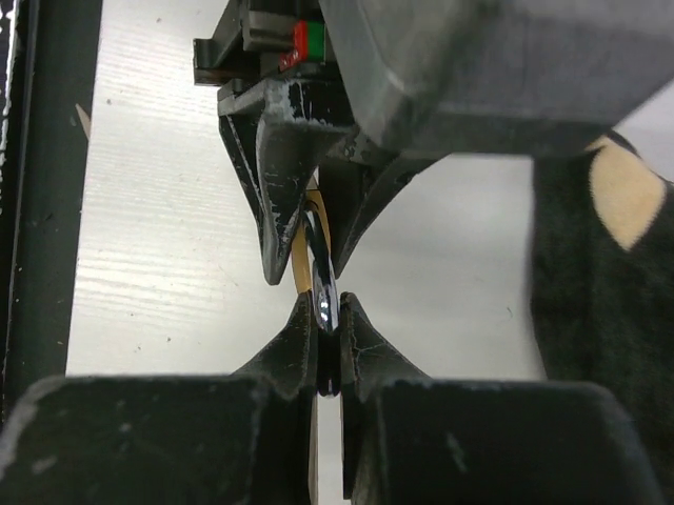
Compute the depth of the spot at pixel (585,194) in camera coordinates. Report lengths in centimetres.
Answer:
25.7cm
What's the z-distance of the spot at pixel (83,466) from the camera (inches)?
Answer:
1.2in
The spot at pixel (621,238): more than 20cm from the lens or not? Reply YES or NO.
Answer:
YES
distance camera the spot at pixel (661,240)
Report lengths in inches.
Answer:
8.7in
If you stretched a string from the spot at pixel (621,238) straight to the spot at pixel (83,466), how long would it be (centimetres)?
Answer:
27.8cm
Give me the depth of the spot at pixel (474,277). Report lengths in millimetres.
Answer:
297mm
